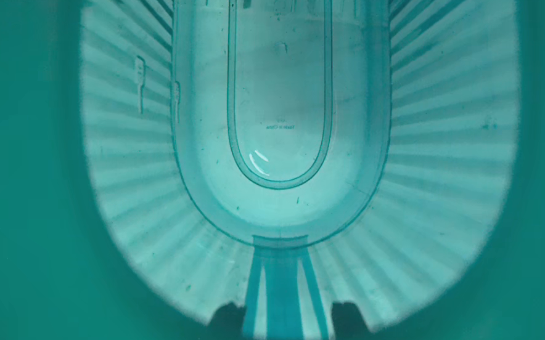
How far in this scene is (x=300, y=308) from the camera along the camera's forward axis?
135mm

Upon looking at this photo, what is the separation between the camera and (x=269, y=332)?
0.429 feet

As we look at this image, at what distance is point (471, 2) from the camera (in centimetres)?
11.7

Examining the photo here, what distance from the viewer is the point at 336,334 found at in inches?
4.19

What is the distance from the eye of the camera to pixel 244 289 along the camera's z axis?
0.467 ft
